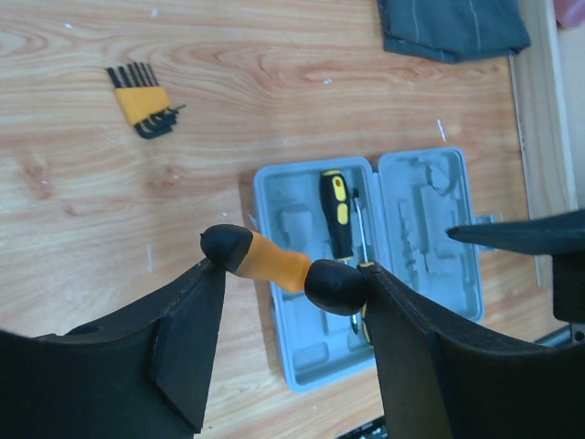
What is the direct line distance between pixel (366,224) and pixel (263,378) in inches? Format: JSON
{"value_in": 7}
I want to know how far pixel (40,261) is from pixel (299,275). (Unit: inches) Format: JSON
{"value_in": 9}
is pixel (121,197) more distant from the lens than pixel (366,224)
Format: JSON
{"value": false}
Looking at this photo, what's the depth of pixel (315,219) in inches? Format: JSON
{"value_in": 13}
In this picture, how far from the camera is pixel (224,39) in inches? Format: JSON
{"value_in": 12}
